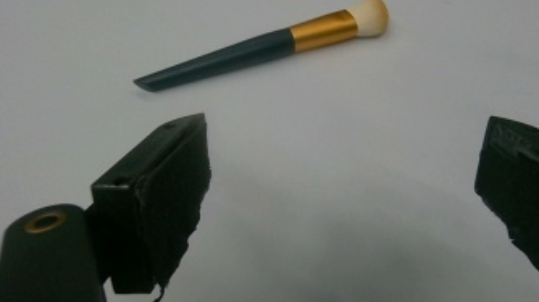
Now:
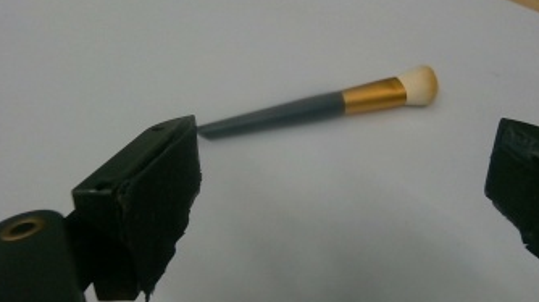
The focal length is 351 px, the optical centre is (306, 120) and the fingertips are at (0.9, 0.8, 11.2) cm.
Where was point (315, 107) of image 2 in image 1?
[263, 47]
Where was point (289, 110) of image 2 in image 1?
[237, 52]
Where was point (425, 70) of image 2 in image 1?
[374, 0]
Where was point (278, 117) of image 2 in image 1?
[226, 59]
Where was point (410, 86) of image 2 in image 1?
[360, 17]
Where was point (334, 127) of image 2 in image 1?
[284, 66]
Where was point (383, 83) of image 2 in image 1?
[332, 16]
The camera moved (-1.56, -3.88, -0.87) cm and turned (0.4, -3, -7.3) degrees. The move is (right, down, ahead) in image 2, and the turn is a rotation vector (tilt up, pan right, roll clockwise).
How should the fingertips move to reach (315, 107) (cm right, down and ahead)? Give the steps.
In image 1: (263, 47)
Lens distortion: small
Corrected for the turn = (263, 47) rotated by (-0.4, 3, 7.3) degrees = (291, 46)
Parallax in y = 46 − 107 = -61 px
Pixels from centre = 46 − 120 = -74 px
Depth = (focal length × move down − pixels from centre × move ahead) / parallax = (351 × (-3.88) − (-74) × (-0.87)) / (-61) = (-1361.88 − 64.38) / (-61) = -1426.26 / (-61) = 23.4 cm
Right of the camera = (x − centre x) × depth / focal length = (315 − 306) × 23.4 / 351 = 0.6 cm
Down from the camera = (y − centre y) × depth / focal length = (107 − 120) × 23.4 / 351 = -0.9 cm
From the fingertips = (right, down, depth) − fingertips = (0.6, -0.9, 23.4) − (0.9, 0.8, 11.2) = (-0.3, -1.7, 12.2) cm
Between the fingers? no
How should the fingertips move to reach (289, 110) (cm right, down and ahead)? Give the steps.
In image 1: (237, 52)
Lens distortion: small
Corrected for the turn = (237, 52) rotated by (-0.4, 3, 7.3) degrees = (265, 48)
Parallax in y = 48 − 110 = -62 px
Pixels from centre = 48 − 120 = -72 px
Depth = (focal length × move down − pixels from centre × move ahead) / parallax = (351 × (-3.88) − (-72) × (-0.87)) / (-62) = (-1361.88 − 62.64) / (-62) = -1424.52 / (-62) = 23.0 cm
Right of the camera = (x − centre x) × depth / focal length = (289 − 306) × 23.0 / 351 = -1.1 cm
Down from the camera = (y − centre y) × depth / focal length = (110 − 120) × 23.0 / 351 = -0.7 cm
From the fingertips = (right, down, depth) − fingertips = (-1.1, -0.7, 23.0) − (0.9, 0.8, 11.2) = (-2.0, -1.5, 11.8) cm
Between the fingers? no
